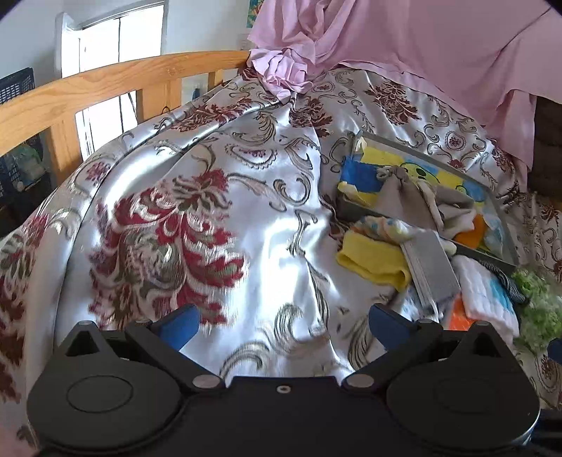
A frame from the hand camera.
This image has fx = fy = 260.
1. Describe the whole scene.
A bed with a shiny silver cover patterned in dark red flowers and swirls fills most of the view, with a wooden rail along its left side and pink fabric draped at the back. On the right, a grey-rimmed bin holds assorted cloths, and more fabric items in yellow, grey, white, orange and green lie near it. Two black gripper jaws show at the bottom of the picture.
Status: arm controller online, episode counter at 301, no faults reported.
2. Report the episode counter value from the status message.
The episode counter is at 301.
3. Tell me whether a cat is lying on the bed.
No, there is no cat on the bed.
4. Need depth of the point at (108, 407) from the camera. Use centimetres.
4.0 centimeters
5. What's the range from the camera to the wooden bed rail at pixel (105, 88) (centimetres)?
26.9 centimeters
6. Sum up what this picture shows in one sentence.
A robot gripper's dark jaws are in front of a bed with a shiny patterned cover, where a bin of cloths sits with more fabric items beside it.
